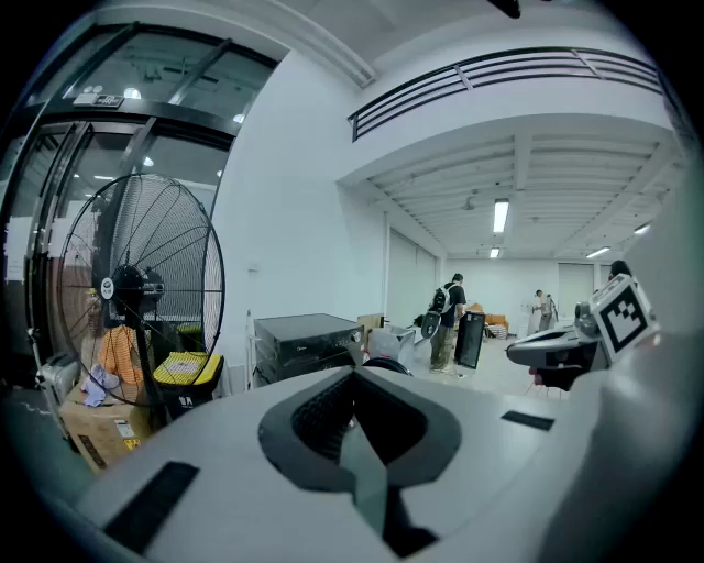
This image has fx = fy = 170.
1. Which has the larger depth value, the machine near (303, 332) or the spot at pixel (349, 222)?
the spot at pixel (349, 222)
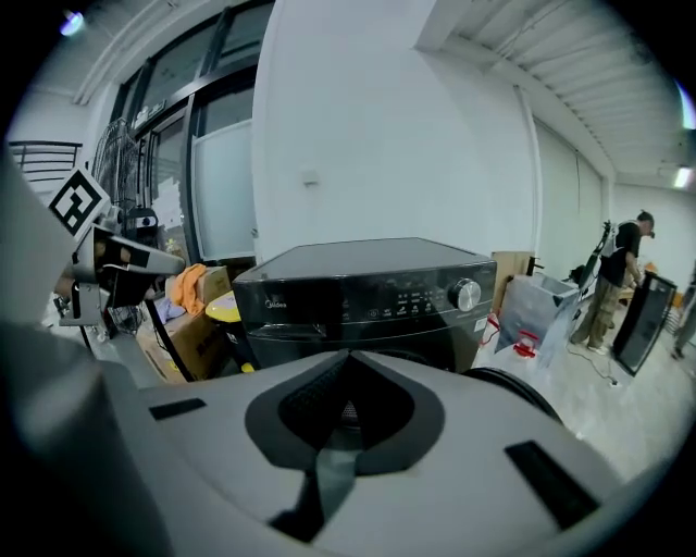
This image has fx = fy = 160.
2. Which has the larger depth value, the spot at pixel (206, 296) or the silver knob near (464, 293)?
the spot at pixel (206, 296)
